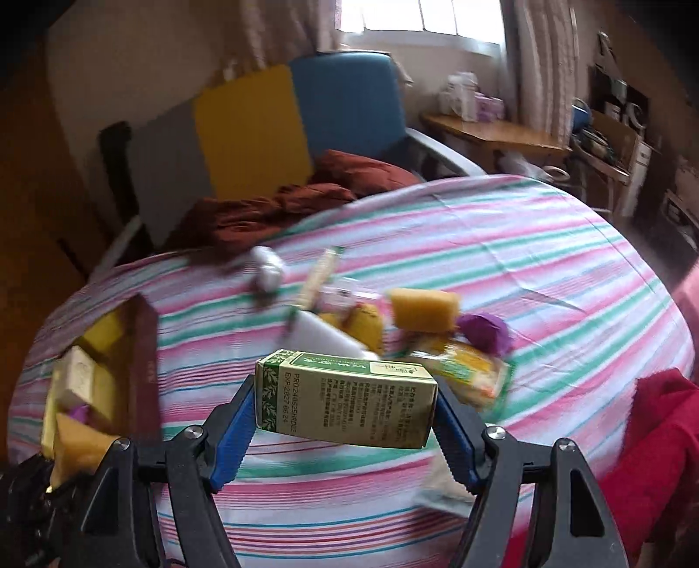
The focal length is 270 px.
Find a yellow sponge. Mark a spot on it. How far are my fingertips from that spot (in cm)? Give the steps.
Where the fingertips would meet: at (345, 379), depth ≈ 12.9 cm
Yellow sponge: at (418, 310), depth ≈ 24.2 cm
Forward = object depth - fingertip depth = 24.2 - 12.9 = 11.3 cm
Right of the fingertips ≈ 6.9 cm
Down from the fingertips ≈ -3.2 cm
Distance = sqrt(forward^2 + right^2 + down^2) = sqrt(11.3^2 + 6.9^2 + (-3.2)^2) = 13.6 cm
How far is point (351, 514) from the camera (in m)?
0.169
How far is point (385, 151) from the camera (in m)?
0.877
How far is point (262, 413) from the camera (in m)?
0.102
